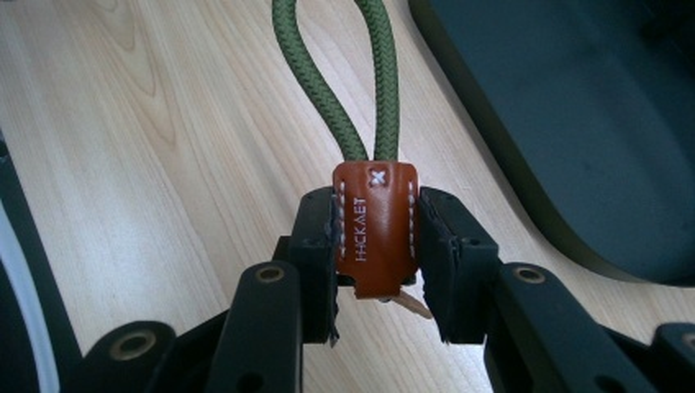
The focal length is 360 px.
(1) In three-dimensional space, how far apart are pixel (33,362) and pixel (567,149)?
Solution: approximately 352mm
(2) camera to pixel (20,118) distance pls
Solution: approximately 238mm
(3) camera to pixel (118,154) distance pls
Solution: approximately 233mm
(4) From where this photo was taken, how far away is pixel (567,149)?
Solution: approximately 229mm
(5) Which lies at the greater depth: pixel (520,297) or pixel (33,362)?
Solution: pixel (33,362)
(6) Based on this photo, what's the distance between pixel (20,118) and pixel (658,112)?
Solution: approximately 425mm
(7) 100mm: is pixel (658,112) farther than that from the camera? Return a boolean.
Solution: true
